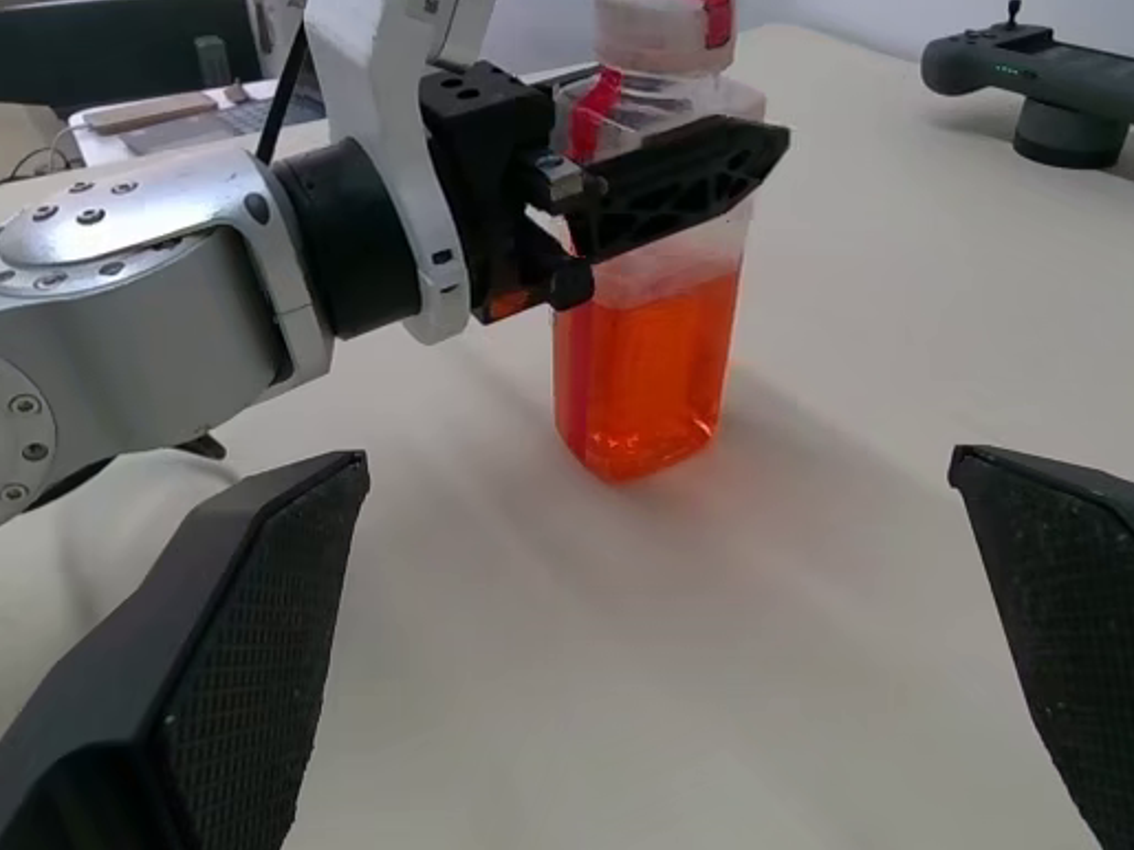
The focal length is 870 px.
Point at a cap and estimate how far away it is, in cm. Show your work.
Pixel: (661, 23)
Endpoints: (597, 24), (734, 24)
Apparent span = 734 - 597 = 137 px
Physical span ~ 3.5 cm
Distance from the camera = focal length * physical span / apparent span = 870 * 3.5 / 137 = 22.2 cm
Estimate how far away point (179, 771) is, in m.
0.059
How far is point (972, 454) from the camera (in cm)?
10.1
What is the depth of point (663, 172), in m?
0.225
